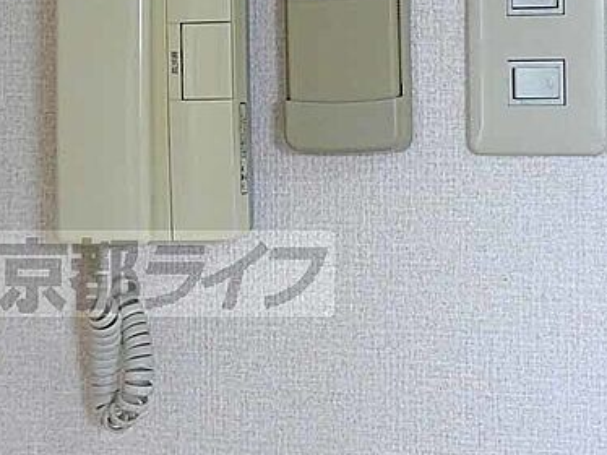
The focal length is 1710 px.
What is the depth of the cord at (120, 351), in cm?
90.6
